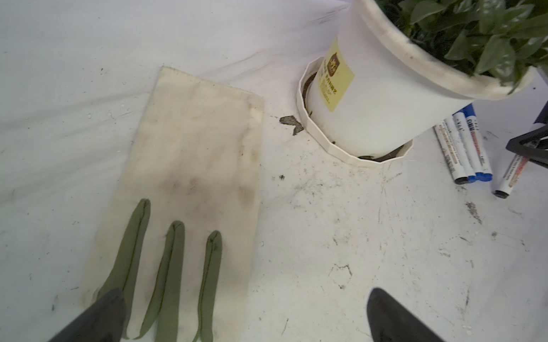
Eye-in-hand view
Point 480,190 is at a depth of 35.7 centimetres.
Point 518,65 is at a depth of 16.7 centimetres.
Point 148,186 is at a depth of 21.2 centimetres.
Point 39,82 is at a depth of 22.6 centimetres.
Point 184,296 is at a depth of 18.4 centimetres.
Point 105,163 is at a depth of 21.6 centimetres.
